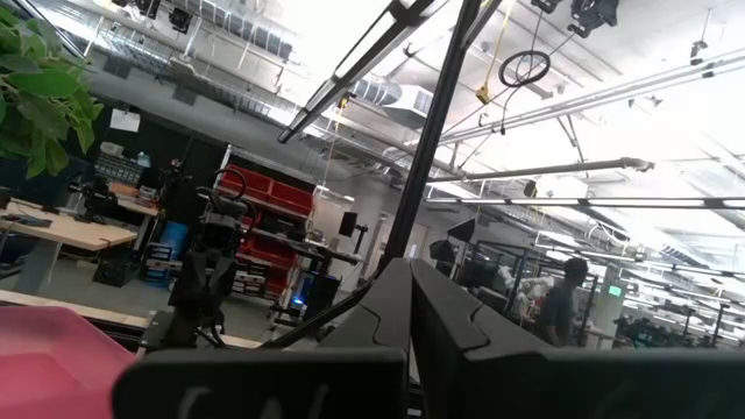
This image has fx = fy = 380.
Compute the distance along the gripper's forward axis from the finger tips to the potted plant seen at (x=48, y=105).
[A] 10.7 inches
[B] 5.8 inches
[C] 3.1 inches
A
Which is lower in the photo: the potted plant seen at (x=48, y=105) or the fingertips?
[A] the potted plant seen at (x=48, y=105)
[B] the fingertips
B
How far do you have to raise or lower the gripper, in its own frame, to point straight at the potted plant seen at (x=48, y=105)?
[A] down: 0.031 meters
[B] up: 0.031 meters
B
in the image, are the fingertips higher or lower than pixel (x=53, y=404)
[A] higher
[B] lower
A
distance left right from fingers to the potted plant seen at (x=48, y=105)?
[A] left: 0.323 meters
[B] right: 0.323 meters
A
